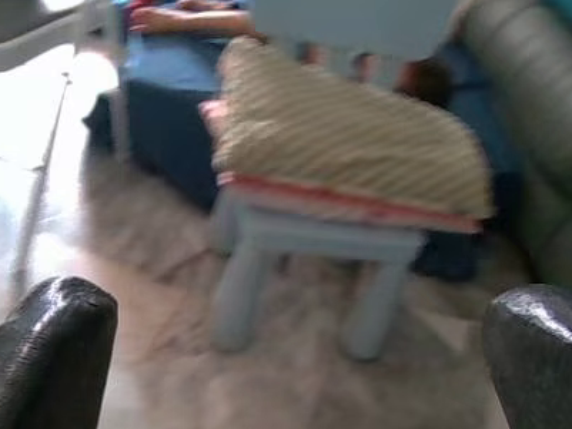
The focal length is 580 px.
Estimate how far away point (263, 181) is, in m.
0.811
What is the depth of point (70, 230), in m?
1.133
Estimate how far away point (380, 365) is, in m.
1.063
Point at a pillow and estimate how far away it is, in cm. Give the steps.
Location: (327, 136)
Edge pixels: (227, 108), (484, 166)
Span in the image = √((484 - 227)² + (166 - 108)²) = 263 px
True span ≈ 39.8 cm
Distance from the camera = focal length × true span / span in the image = 580 × 39.8 / 263 = 87.8 cm
